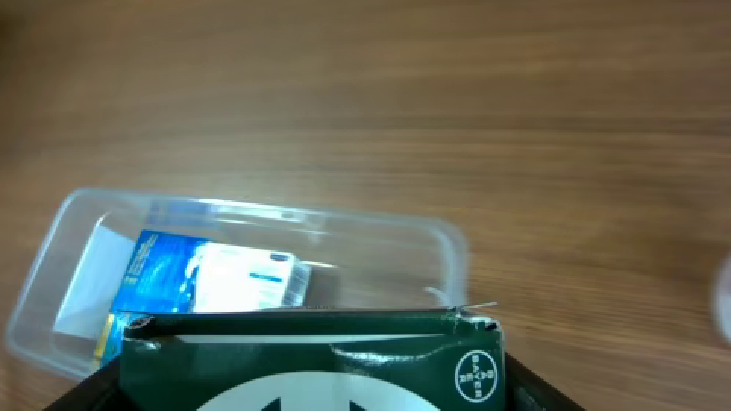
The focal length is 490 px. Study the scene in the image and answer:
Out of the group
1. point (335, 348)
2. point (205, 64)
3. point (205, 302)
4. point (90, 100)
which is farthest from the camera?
point (90, 100)

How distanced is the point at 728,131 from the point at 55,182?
2.063ft

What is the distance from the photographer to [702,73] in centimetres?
35.7

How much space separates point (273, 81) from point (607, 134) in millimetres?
305

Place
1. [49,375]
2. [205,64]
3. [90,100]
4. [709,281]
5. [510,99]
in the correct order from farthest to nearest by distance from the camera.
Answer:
1. [90,100]
2. [205,64]
3. [49,375]
4. [510,99]
5. [709,281]

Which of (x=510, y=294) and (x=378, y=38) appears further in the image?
(x=378, y=38)

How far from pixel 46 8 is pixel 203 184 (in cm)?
52.5

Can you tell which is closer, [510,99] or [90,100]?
[510,99]

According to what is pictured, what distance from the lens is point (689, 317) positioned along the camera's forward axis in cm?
30.1

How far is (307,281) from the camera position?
14.69 inches

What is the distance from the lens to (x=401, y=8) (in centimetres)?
47.5

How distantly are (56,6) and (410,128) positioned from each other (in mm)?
647

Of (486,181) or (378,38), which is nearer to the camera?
(486,181)

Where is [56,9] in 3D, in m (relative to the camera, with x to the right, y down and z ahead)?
(-0.479, -0.303, 0.712)

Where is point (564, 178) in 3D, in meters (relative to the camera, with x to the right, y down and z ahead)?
(0.140, -0.020, 0.357)

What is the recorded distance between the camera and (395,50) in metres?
0.455

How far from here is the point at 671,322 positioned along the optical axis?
11.92 inches

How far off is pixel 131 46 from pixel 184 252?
35.7 centimetres

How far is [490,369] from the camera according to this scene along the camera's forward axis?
7.7 cm

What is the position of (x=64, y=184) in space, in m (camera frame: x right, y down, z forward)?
(-0.344, -0.024, 0.534)

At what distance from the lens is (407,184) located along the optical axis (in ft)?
1.293

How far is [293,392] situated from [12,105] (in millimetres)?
766

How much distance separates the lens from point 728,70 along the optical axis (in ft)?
1.156
